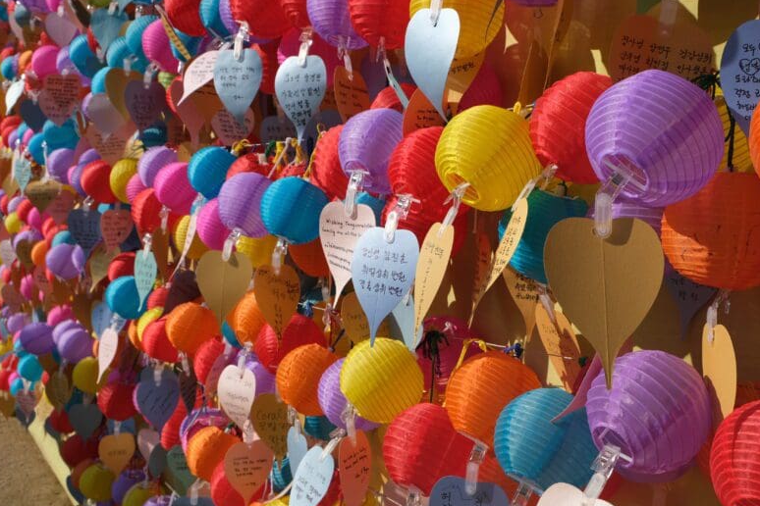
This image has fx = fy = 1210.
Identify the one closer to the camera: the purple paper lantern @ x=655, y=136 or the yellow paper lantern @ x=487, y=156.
purple paper lantern

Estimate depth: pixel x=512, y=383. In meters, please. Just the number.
1.039

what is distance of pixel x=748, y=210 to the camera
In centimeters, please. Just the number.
82.3

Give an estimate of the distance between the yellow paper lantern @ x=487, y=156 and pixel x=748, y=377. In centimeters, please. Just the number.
26.5

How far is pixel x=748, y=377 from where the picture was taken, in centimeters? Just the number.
91.3

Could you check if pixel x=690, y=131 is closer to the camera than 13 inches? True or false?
False.

